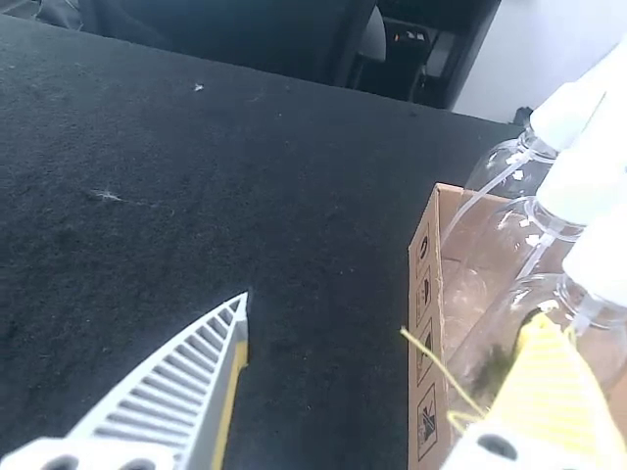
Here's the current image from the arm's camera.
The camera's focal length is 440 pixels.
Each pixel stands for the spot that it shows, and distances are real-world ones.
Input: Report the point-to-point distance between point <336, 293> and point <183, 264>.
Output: 3.5 in
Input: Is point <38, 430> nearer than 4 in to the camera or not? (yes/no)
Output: no
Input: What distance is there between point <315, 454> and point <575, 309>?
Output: 4.7 in
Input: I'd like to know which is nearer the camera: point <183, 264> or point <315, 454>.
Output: point <315, 454>
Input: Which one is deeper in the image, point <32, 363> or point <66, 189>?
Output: point <66, 189>
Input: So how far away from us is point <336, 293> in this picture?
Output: 10.0 in
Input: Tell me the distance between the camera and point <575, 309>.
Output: 5.0 in
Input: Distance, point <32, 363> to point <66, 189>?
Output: 4.9 in
